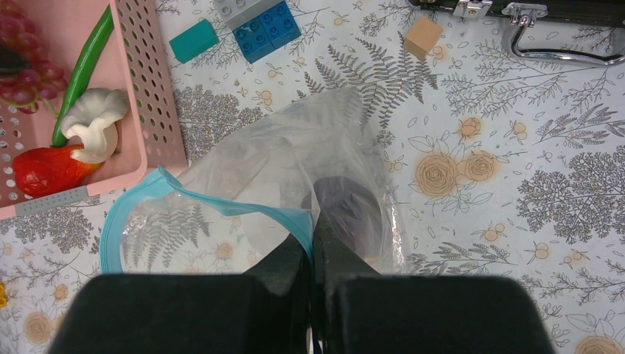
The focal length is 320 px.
The way the small wooden cube @ [423, 37] must go, vertically in the frame, to land at the maroon round toy fruit @ [346, 210] is down.
In the photo, the teal block @ [193, 40] appears, relative to the small wooden cube @ [423, 37], more to the left.
Measured against the small wooden cube @ [423, 37], the blue-and-grey studded block @ [269, 26] falls to the left in the image.
If the robot picked up the maroon round toy fruit @ [346, 210], it would carry it to the teal block @ [193, 40] by moving it to the left in the frame.
Vertical direction in the photo, the maroon round toy fruit @ [346, 210] to the blue-and-grey studded block @ [269, 26]: up.
In this shot, the vertical image direction of the teal block @ [193, 40] with respect to the maroon round toy fruit @ [346, 210] is up.
